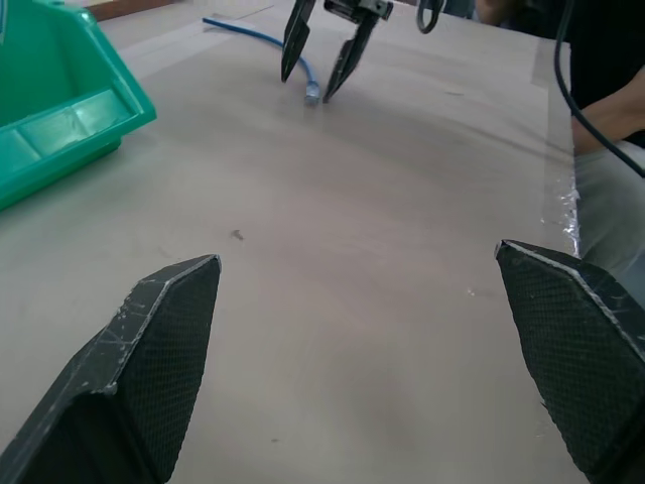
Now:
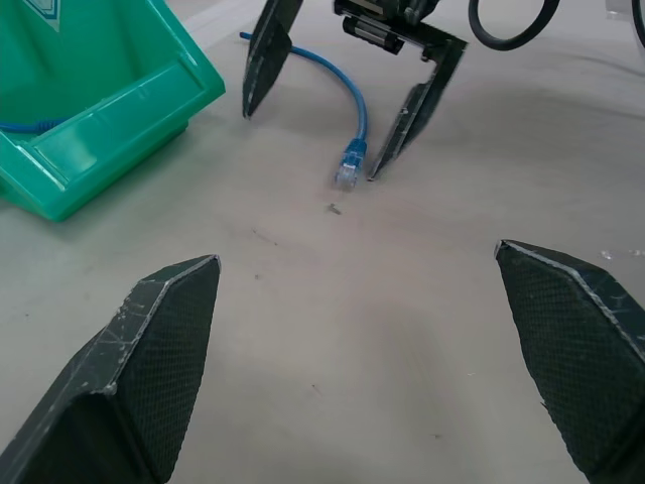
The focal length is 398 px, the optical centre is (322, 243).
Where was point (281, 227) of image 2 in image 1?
[181, 248]
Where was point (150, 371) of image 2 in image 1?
on the gripper
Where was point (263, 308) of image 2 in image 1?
hidden
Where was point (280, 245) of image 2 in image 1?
hidden
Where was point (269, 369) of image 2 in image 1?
hidden
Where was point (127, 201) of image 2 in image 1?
[44, 210]
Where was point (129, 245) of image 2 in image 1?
[36, 252]
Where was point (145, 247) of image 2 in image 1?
[50, 255]
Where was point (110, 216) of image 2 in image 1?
[24, 223]
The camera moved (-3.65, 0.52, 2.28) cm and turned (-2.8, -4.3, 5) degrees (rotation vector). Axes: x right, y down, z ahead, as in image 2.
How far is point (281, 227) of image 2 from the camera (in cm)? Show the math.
Match in image 1: (181, 248)
Lens distortion: small
Without the rotation = (181, 248) rotated by (2.8, 4.3, -5) degrees = (214, 239)
Disparity in x = 214 - 281 = -67 px
Pixels from centre = 214 - 322 = -108 px
Depth = (focal length * move right - pixels from centre * move ahead) / disparity = (398 * (-3.65) - (-108) * 2.28) / (-67) = (-1452.7 - (-246.24)) / (-67) = -1206.46 / (-67) = 18.0 cm
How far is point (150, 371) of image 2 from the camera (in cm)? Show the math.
Match in image 1: it moves with the camera, so can't triangulate
Depth: about 6.4 cm
